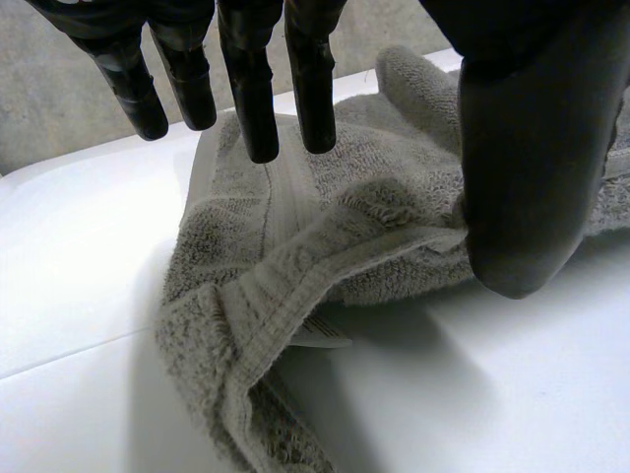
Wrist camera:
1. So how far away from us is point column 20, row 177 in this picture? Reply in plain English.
Measured from the camera, point column 20, row 177 is 22 in away.
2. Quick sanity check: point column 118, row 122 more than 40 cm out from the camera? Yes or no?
Yes.
